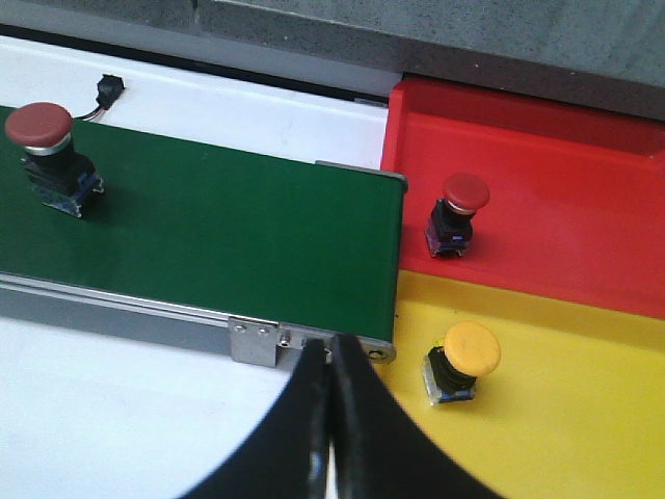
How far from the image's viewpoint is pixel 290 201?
399 mm

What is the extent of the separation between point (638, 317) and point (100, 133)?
18.29 inches

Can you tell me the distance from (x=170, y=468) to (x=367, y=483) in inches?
12.83

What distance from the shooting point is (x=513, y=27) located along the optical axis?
1.740ft

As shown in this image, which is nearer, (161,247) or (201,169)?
(161,247)

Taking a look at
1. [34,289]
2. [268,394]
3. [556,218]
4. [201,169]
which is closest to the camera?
[34,289]

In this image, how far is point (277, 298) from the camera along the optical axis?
0.349 metres

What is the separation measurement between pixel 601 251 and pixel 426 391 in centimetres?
22.9

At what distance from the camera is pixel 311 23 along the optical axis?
0.506 metres

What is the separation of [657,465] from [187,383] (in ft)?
1.140

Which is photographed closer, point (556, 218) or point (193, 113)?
point (556, 218)

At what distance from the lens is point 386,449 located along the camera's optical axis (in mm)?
70

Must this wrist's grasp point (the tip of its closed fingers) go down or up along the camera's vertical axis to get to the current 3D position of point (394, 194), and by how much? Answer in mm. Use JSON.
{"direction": "up", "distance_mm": 66}

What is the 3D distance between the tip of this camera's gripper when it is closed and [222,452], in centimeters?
27.3

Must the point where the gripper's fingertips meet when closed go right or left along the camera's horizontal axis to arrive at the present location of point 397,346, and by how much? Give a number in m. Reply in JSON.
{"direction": "right", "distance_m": 0.052}

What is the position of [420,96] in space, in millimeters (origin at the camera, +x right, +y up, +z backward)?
(98, 153, -556)

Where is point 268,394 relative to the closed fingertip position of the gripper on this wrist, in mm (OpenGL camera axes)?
(-48, -84, -263)

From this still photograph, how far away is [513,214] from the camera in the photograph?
0.503 m

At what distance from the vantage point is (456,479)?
0.206 feet

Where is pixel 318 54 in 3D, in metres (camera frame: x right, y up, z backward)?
(-0.011, 0.190, -0.533)

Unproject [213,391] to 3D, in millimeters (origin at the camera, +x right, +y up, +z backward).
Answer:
(-85, -113, -377)

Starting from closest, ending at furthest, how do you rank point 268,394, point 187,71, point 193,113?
1. point 268,394
2. point 193,113
3. point 187,71

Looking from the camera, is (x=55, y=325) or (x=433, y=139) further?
(x=433, y=139)

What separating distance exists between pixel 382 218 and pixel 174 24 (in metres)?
0.325

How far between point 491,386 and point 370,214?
0.163 m

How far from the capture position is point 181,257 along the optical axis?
36.0 cm

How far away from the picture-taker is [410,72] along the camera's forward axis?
53.4 centimetres
